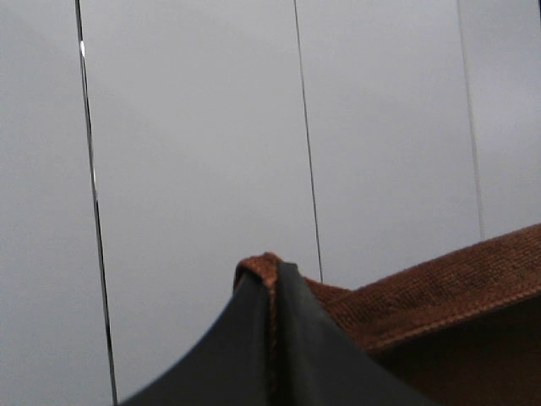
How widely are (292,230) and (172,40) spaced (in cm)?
40.7

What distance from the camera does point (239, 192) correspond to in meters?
0.765

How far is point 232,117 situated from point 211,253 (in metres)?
0.248

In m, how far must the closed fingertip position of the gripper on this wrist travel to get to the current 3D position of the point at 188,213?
0.632

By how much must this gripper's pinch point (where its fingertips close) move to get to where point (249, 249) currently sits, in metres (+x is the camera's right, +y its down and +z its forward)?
(-0.035, 0.088, 0.651)

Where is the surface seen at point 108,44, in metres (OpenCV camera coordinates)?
(-0.265, -0.232, 0.696)

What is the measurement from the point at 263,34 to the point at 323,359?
2.560 ft

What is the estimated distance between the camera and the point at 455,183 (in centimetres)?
91.8

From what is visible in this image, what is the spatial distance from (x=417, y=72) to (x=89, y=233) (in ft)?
2.364

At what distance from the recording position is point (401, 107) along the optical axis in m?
0.881

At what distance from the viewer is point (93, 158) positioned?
687 mm

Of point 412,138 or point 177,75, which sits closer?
point 177,75

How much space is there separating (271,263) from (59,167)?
25.43 inches

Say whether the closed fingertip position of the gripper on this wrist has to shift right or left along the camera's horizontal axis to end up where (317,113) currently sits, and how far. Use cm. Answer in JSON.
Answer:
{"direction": "right", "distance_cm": 9.5}

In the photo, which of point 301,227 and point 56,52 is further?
point 301,227

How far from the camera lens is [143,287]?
71.4 cm

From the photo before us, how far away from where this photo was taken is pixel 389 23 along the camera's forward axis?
2.896 ft

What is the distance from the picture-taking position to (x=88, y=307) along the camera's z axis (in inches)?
26.95

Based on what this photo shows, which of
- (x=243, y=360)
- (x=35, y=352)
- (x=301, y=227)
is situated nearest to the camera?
(x=243, y=360)

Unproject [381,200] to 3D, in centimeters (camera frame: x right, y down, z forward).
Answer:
(23.3, 3.4, 86.1)

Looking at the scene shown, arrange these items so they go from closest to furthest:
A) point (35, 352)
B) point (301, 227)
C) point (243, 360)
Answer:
point (243, 360) < point (35, 352) < point (301, 227)

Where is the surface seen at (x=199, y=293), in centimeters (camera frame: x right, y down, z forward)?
(-12.3, 19.3, 74.4)

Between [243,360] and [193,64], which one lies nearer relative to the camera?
[243,360]

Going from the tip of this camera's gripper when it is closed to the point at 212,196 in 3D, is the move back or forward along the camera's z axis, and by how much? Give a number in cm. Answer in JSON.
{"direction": "forward", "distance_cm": 62.8}

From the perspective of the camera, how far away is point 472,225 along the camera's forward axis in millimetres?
930

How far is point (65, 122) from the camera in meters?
0.672
